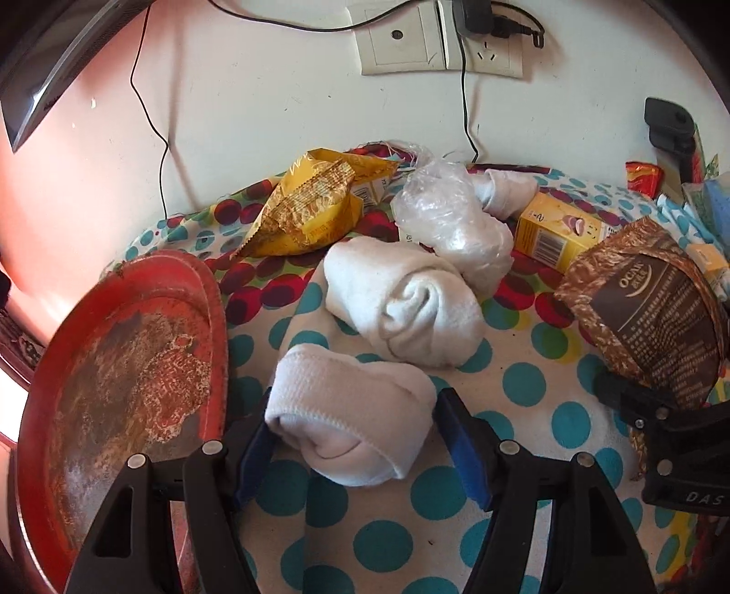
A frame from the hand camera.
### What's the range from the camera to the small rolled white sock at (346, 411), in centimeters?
8.1 cm.

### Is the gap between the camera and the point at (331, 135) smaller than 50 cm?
Yes.

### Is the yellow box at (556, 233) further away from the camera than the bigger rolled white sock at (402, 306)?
Yes.

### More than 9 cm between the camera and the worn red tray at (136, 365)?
Yes.

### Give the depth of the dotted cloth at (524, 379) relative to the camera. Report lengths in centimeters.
12.1 cm.

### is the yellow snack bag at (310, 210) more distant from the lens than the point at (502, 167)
No.

